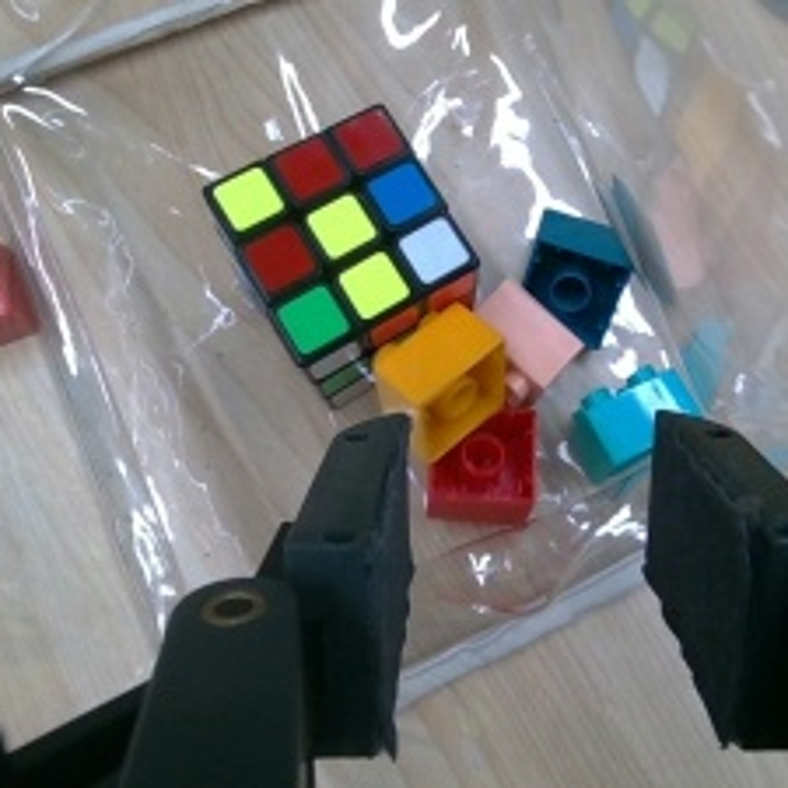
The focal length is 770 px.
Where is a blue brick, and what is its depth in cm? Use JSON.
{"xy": [611, 439], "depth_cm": 22.5}
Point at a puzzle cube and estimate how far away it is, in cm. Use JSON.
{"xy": [358, 260], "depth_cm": 20.0}
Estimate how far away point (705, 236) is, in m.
0.276
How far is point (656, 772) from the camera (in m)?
0.237
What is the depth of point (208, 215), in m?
0.259
